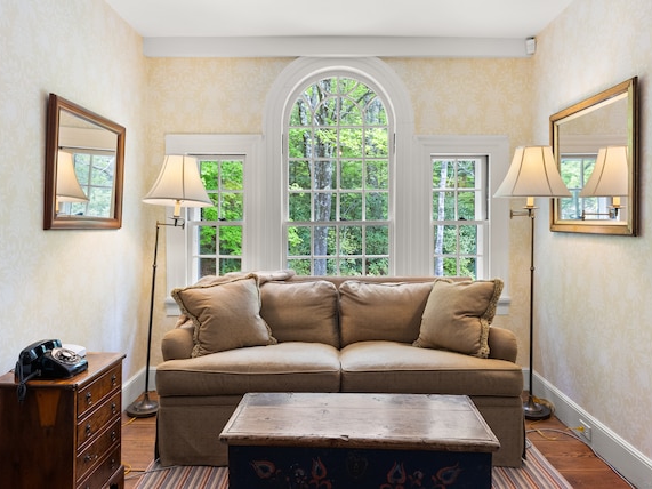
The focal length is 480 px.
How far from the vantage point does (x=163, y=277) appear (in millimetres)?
3820

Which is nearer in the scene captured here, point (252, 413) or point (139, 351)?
point (252, 413)

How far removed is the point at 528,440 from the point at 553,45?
269 cm

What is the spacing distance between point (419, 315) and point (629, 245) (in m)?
1.24

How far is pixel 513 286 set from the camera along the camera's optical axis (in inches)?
149

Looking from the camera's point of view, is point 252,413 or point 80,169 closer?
point 252,413

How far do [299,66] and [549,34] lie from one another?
73.5 inches

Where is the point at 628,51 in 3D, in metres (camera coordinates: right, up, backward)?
(1.59, 1.01, -2.48)

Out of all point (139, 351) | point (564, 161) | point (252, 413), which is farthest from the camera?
point (139, 351)

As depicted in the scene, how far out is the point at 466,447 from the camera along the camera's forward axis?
1.71m

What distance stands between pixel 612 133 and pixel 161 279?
3.25 m

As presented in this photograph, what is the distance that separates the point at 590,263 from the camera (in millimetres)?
2840

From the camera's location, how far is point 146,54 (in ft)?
12.3

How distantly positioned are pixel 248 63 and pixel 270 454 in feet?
9.84

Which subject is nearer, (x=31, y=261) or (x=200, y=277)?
(x=31, y=261)

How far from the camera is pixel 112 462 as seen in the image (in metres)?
2.26

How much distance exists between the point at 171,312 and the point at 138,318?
0.82 ft

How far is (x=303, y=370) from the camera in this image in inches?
101

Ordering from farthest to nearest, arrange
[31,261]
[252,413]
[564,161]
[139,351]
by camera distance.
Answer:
[139,351], [564,161], [31,261], [252,413]

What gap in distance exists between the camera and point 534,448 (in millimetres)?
2743

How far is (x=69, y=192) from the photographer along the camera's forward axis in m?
2.64

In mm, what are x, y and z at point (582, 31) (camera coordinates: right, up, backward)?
(1611, 1335, -2958)

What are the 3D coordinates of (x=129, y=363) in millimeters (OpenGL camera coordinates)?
(-1429, -869, -3529)
